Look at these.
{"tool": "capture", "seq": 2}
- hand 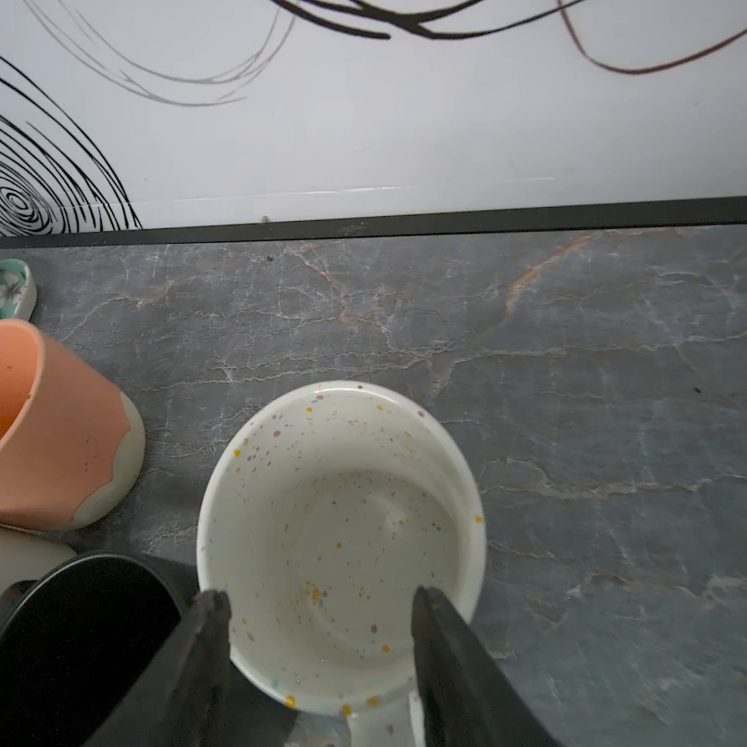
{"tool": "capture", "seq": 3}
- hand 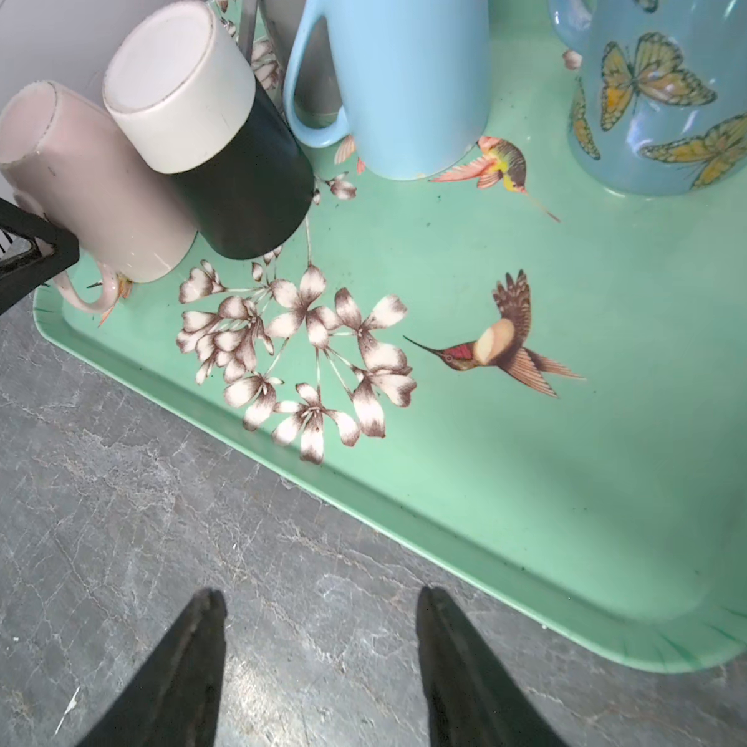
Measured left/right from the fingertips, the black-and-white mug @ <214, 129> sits 2.0 in to the left.
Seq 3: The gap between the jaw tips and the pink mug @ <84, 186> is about 9.9 in.
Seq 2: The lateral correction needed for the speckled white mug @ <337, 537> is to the right.
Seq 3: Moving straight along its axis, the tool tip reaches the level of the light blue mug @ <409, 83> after 7.1 in.
